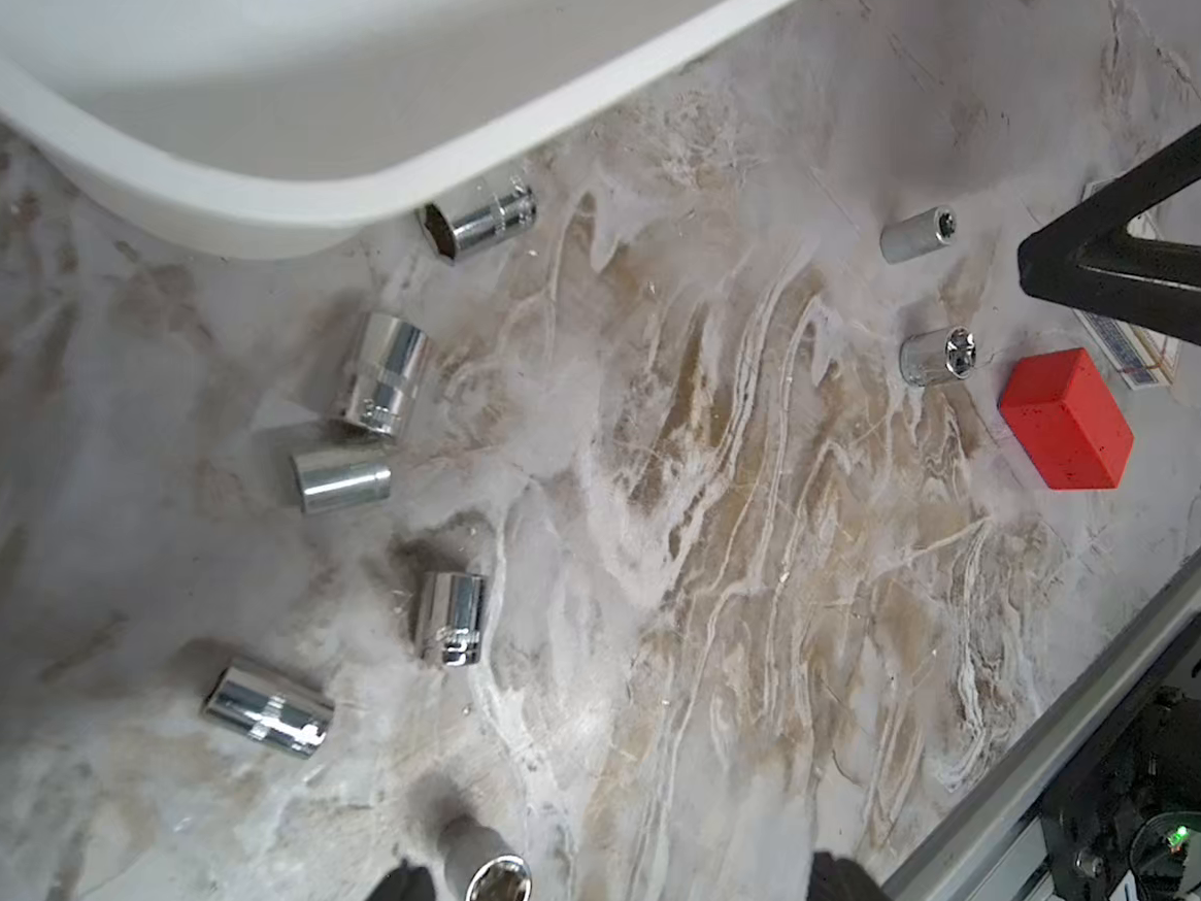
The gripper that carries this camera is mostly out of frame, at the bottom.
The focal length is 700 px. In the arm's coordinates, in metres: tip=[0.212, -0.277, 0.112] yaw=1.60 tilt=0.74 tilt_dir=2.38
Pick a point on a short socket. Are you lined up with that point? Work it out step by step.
Short socket: pixel (387, 369)
Spot straight below the gripper: (418, 723)
Gap right in the image ≈ -0.013 m
Gap up in the image ≈ 0.080 m
Image right, in the arm's axes = (cos(yaw), sin(yaw)) = (cos(1.60), sin(1.60)) = (-0.029, 1.000)
Image up, in the arm's axes = (-sin(yaw), cos(yaw)) = (-1.000, -0.029)
Move = gap right × image right + gap up × image up = -0.013 × (-0.029, 1.000) + 0.080 × (-1.000, -0.029) = (-0.080, -0.015) m
Target = tip + move = (0.212, -0.277) + (-0.080, -0.015) = (0.132, -0.292) m
Length of the move = √((-0.080)² + (-0.015)²) = 0.081 m
Lined up (within 0.02 m)? 0.081 ≥ 0.02, so no
